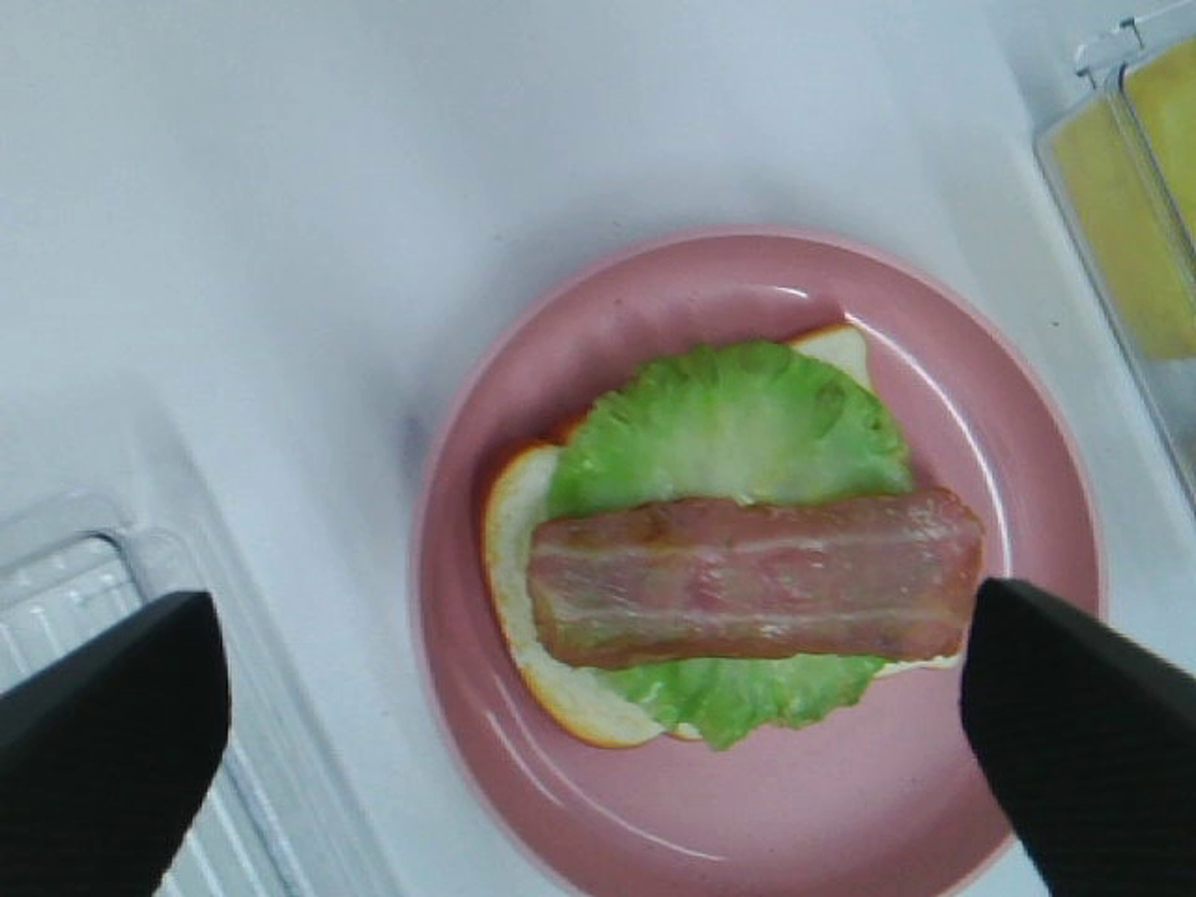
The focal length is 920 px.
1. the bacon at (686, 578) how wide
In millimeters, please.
around 43 millimeters
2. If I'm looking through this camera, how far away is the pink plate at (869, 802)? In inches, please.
around 11.6 inches
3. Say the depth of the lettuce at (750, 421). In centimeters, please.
around 27.0 centimeters
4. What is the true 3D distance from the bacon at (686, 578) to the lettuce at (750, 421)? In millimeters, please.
around 49 millimeters
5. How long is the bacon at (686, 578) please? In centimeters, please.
around 13.2 centimeters
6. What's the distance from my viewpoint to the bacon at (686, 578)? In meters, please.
around 0.261 meters
